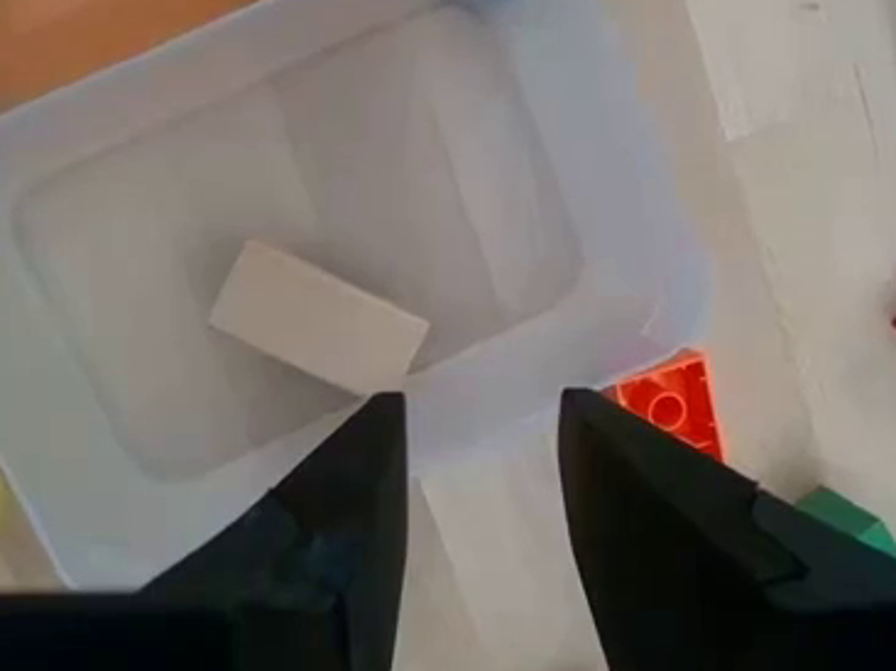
In this image, should the gripper shift left or right to narrow the gap between itself and the orange studded brick at pixel <672, 397>?

Right

Looking at this image, if the gripper moves 310 millimetres forward, will the fingertips stop short of the orange studded brick at pixel <672, 397>? (Y/N)

N

